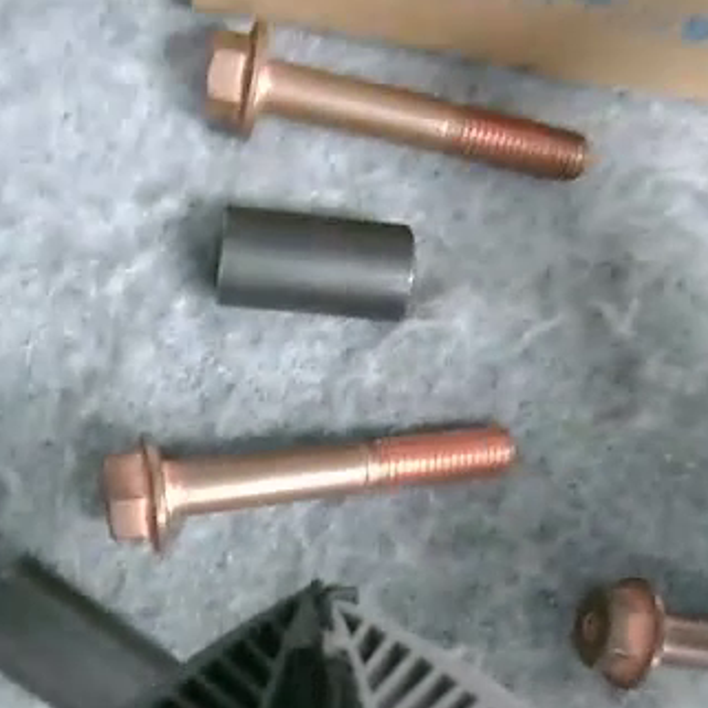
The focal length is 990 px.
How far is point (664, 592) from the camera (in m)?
0.187
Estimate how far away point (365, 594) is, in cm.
17.7
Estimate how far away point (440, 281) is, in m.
0.186
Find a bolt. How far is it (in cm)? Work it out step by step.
Pixel: (305, 475)
Edges: (106, 506), (476, 423)
Span in pixels = √((476 - 106)² + (506 - 423)²) = 379 px
Physical span ≈ 6.8 cm
Depth = focal length · physical span / span in pixels = 990 · 6.8 / 379 = 17.8 cm
